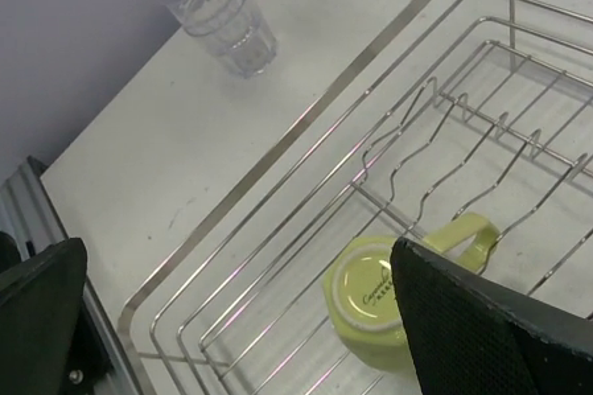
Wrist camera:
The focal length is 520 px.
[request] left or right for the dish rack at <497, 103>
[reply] Right.
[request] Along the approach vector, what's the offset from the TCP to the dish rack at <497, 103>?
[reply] 0.244 m.
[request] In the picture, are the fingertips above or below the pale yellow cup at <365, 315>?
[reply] Above.
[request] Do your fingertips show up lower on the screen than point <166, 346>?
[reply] No.
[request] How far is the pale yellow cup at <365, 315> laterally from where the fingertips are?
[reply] Right by 0.067 m.
